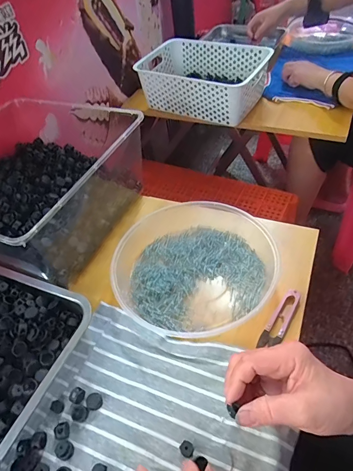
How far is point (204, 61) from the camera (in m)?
0.823
